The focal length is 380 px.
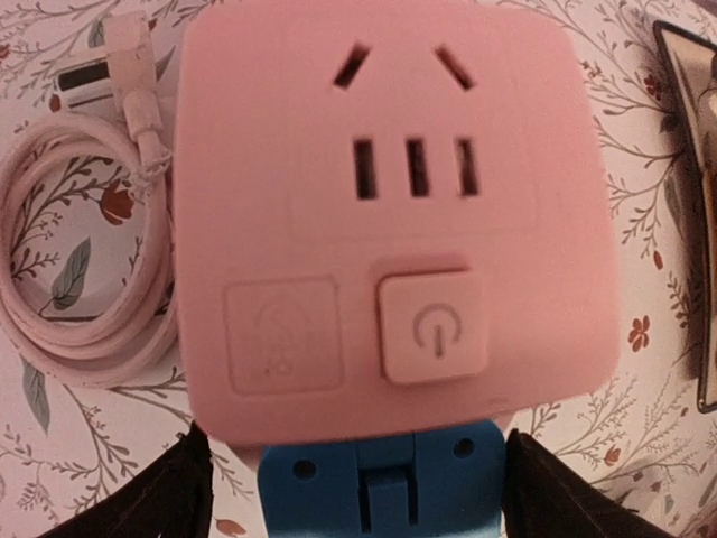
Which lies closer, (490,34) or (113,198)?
(490,34)

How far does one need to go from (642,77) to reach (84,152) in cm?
26.8

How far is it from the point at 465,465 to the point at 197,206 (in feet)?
0.282

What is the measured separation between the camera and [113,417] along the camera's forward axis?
0.394ft

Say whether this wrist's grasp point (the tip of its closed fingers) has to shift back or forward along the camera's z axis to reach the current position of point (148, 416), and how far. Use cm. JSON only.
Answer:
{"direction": "forward", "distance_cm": 2.8}

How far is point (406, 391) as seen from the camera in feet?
0.146

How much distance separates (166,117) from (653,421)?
0.262 m

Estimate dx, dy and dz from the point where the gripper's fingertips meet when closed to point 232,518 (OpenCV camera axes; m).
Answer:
(-0.049, 0.049, 0.029)

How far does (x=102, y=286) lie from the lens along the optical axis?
0.122 meters

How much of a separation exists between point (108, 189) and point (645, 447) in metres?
0.273

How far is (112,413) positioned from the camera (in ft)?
0.394

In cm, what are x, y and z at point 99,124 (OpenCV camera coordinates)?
(-9.0, -4.9, 10.8)

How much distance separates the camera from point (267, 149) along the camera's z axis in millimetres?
44

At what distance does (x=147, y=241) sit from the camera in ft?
0.355

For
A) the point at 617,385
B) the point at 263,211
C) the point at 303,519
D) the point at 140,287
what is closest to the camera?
the point at 263,211

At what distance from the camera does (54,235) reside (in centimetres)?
12.0

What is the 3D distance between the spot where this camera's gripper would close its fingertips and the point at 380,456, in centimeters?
1.1

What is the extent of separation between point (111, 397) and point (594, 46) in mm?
270

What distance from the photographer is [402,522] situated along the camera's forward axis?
0.275ft

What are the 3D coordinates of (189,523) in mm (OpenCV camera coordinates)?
(-42, 67, 76)

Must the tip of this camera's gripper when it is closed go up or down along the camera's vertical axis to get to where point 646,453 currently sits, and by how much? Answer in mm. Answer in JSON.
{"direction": "down", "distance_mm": 47}

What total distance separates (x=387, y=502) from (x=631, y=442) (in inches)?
5.62

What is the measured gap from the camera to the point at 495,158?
0.150ft

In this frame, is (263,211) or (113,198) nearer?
(263,211)

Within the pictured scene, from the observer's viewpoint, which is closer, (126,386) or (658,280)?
(126,386)

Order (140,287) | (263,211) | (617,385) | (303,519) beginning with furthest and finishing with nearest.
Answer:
(617,385)
(140,287)
(303,519)
(263,211)

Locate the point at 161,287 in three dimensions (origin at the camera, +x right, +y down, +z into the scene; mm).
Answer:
(-65, 8, 117)
